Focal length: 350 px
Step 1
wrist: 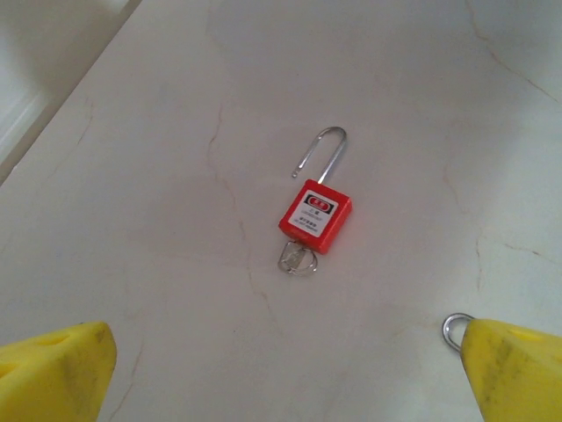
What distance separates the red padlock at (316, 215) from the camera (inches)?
10.1 in
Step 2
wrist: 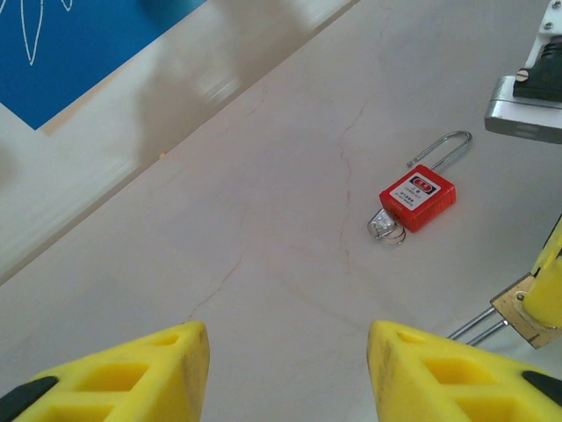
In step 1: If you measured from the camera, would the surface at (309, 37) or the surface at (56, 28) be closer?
the surface at (309, 37)
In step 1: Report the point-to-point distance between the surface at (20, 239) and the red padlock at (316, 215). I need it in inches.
12.6 in
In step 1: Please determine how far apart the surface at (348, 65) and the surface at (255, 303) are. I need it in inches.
9.1 in
